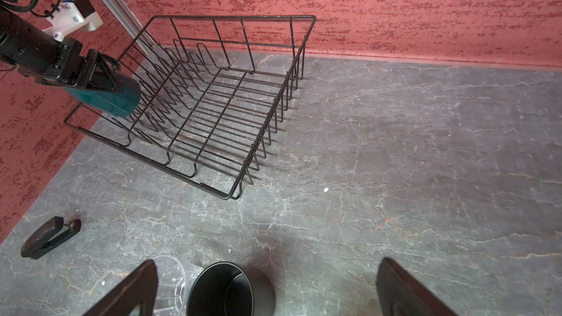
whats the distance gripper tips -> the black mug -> 285 mm.
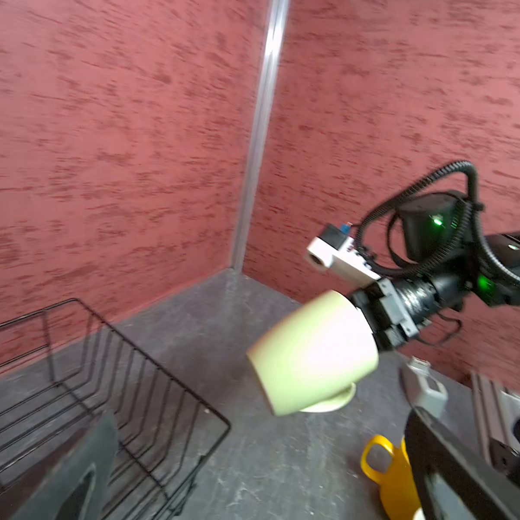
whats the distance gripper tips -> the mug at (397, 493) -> 415 mm.
